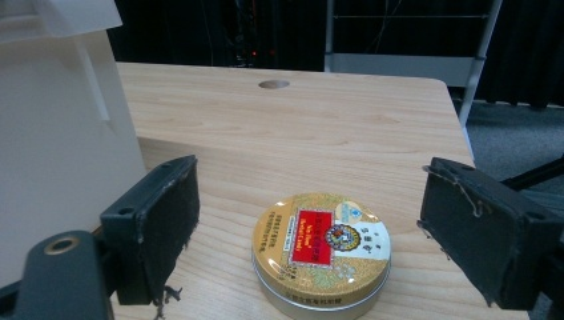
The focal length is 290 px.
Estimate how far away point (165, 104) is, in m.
0.402
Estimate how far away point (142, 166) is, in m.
0.228
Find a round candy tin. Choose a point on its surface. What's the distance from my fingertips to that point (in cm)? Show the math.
Where the fingertips would meet: at (304, 176), depth ≈ 11.2 cm
Round candy tin: at (322, 248), depth ≈ 14.2 cm
Forward = object depth - fingertip depth = 14.2 - 11.2 = 3.0 cm
Right of the fingertips ≈ 1.1 cm
Down from the fingertips ≈ 3.7 cm
Total distance = sqrt(forward^2 + right^2 + down^2) = sqrt(3.0^2 + 1.1^2 + 3.7^2) = 4.9 cm
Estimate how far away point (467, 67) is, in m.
1.335
